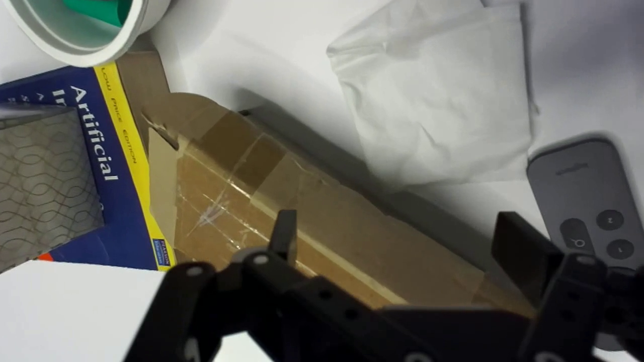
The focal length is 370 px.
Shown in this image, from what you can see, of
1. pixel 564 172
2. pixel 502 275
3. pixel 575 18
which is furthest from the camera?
pixel 502 275

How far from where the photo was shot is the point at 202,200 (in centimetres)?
24.6

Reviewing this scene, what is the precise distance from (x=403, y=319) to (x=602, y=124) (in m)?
0.190

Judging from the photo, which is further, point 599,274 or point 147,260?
point 147,260

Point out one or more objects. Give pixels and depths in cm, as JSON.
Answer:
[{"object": "blue book", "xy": [121, 215], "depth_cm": 33.2}, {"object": "white napkin", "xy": [443, 110], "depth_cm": 23.2}]

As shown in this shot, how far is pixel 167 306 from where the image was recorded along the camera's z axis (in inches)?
3.67

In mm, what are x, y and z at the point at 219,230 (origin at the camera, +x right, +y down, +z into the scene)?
(-73, 33, 257)

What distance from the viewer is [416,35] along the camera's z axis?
222mm

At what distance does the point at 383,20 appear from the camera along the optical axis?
0.226m

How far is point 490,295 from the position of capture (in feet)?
0.695

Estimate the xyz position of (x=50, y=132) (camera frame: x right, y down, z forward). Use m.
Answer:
(-0.215, -0.039, 0.290)

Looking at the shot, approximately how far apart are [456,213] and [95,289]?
445mm

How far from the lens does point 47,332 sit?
0.554 meters

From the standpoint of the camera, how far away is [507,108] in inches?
8.59

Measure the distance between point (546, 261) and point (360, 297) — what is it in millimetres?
112

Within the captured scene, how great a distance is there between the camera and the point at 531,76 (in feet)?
0.691

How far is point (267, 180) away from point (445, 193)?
0.121 meters

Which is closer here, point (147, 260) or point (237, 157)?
point (237, 157)
